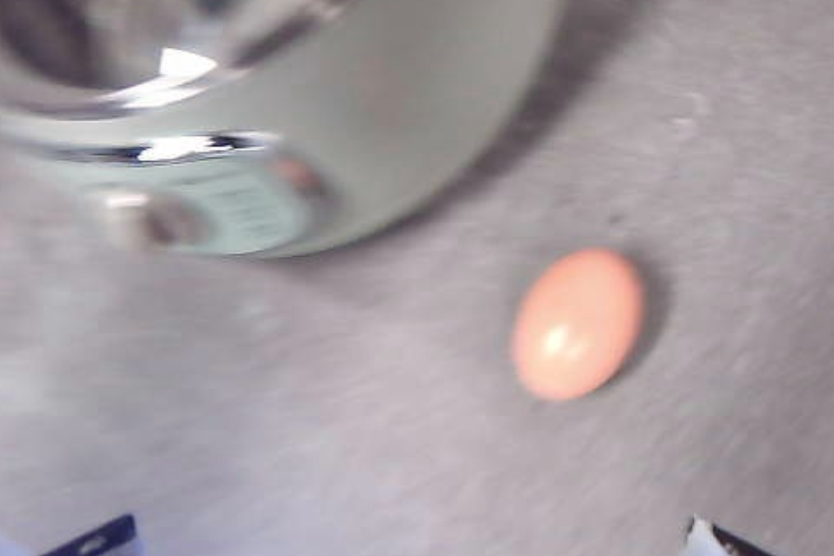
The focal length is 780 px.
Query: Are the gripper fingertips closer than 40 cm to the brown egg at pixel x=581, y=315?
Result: yep
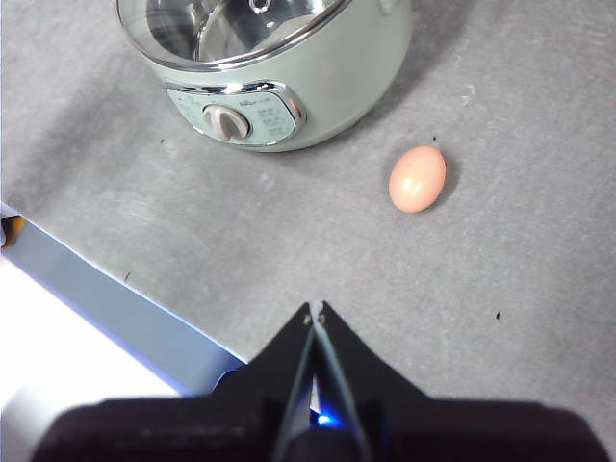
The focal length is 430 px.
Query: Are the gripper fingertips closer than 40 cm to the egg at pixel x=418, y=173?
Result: yep
